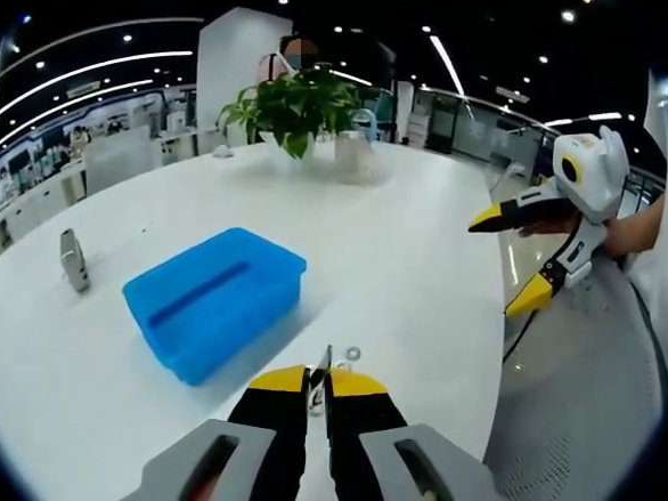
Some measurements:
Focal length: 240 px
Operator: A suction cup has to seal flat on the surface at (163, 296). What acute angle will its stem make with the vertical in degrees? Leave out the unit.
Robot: 81
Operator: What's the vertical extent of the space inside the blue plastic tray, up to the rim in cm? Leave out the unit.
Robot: 5.1
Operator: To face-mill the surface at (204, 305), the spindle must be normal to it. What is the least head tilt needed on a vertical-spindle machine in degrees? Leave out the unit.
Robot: 2
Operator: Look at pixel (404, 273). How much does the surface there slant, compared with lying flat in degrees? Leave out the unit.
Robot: 0
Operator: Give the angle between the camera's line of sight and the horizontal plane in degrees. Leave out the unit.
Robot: 34
